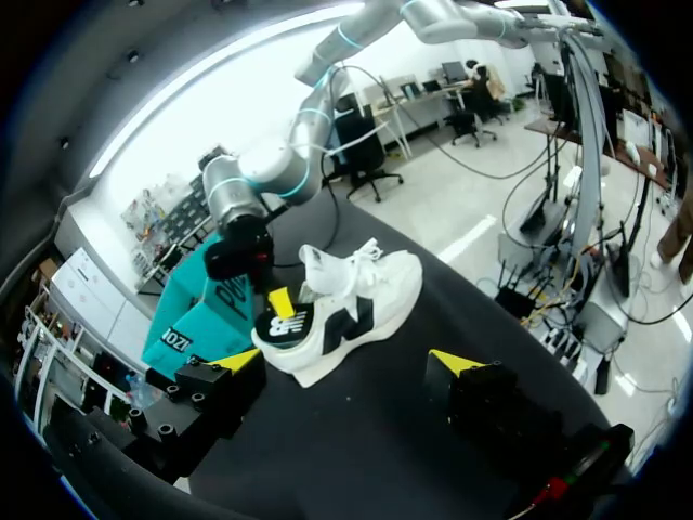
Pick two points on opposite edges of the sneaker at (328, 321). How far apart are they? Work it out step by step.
Physical size ≈ 23.9 cm
Endpoints: (286, 372), (385, 256)
Size in the image = √((385 − 286)² + (372 − 256)²) = 153 px
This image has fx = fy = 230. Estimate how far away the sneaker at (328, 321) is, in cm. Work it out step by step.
Depth = focal length × physical size / size in the image = 230 × 23.9 / 153 = 35.9 cm
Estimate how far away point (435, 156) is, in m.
2.535
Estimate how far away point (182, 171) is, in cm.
230.2
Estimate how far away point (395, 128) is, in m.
3.027
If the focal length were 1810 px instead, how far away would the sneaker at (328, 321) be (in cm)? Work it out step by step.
Depth = focal length × physical size / size in the image = 1810 × 23.9 / 153 = 282.7 cm
